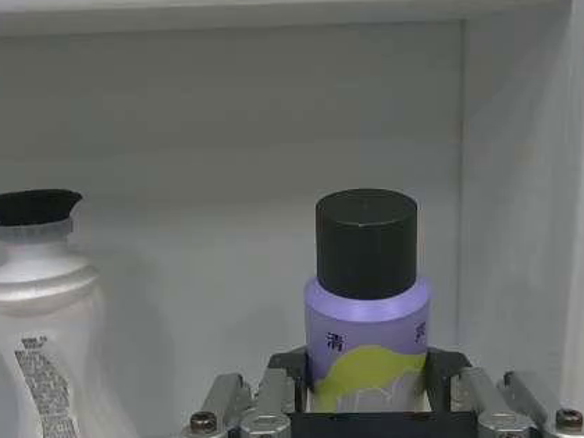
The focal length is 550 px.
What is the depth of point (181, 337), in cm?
28.5
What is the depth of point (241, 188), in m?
0.267
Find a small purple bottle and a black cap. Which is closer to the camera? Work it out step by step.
Small purple bottle: pixel (366, 298), depth ≈ 17.2 cm
Black cap: pixel (22, 207), depth ≈ 19.7 cm
Compare the depths: 17.2 < 19.7
Answer: small purple bottle
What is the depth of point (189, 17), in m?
0.188
